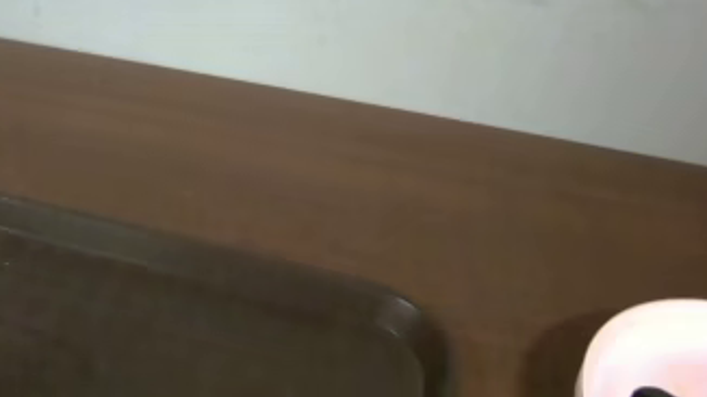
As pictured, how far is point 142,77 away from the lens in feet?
1.981

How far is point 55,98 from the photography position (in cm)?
54.3

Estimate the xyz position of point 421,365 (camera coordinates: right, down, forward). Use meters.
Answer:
(0.032, 0.081, 0.354)

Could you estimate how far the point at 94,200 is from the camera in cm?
43.1

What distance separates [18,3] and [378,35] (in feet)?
1.100

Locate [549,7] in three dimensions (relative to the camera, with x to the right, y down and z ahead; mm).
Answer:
(158, -156, 584)

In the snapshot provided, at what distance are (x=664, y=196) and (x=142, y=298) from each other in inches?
16.30

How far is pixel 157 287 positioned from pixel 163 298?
1.0 cm

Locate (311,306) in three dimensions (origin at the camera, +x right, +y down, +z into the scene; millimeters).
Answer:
(-23, 57, 376)

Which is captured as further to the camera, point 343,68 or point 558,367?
point 343,68

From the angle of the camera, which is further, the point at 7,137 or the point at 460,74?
the point at 460,74

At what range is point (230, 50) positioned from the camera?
625mm

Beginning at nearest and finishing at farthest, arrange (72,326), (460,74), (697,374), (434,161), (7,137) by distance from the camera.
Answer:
(72,326), (697,374), (7,137), (434,161), (460,74)

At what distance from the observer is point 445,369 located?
13.52 inches

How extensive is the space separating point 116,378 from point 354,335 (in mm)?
121

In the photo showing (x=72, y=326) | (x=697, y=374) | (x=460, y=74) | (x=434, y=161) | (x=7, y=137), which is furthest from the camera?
(x=460, y=74)

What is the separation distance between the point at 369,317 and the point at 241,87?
0.313 metres

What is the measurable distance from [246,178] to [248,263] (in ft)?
0.385

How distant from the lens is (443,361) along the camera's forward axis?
347 mm

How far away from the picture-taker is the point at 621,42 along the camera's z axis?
1.949 ft

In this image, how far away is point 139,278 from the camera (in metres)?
0.371

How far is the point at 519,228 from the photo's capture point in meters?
0.492

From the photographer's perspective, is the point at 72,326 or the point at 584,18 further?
the point at 584,18
